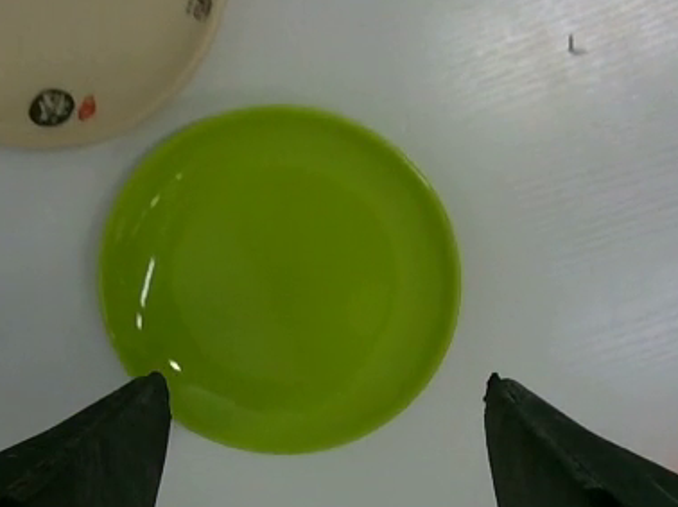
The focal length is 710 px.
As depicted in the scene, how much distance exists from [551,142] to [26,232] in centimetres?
22.6

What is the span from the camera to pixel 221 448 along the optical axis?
32.7 centimetres

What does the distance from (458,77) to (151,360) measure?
17.7cm

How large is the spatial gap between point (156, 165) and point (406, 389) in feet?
0.464

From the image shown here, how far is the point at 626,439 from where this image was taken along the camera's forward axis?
32.8 cm

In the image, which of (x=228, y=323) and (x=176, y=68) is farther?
(x=228, y=323)

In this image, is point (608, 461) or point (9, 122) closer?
point (608, 461)

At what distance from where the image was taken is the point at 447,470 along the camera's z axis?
331mm

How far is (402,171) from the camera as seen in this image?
0.944 ft

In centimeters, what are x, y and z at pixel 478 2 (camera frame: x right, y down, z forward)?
(5.5, -9.9, 28.5)

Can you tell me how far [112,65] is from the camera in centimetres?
28.5

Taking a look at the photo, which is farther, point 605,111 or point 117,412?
point 605,111

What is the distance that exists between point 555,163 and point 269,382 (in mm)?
157

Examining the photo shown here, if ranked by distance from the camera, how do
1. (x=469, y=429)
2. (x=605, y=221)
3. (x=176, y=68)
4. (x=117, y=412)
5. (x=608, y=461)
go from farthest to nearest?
(x=469, y=429), (x=605, y=221), (x=176, y=68), (x=117, y=412), (x=608, y=461)

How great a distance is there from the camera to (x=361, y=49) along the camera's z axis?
0.948 feet

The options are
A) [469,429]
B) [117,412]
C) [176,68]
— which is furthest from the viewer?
[469,429]

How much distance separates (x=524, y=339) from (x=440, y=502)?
9.2 cm

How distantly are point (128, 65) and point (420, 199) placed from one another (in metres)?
0.128

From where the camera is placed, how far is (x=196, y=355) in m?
0.310

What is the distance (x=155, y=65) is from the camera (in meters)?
0.283

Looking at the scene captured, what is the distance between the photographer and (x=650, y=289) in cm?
31.2

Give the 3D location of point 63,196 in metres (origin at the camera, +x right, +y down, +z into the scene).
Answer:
(-0.116, -0.024, 0.301)

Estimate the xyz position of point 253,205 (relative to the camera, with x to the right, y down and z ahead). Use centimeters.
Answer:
(-3.5, -2.0, 29.7)
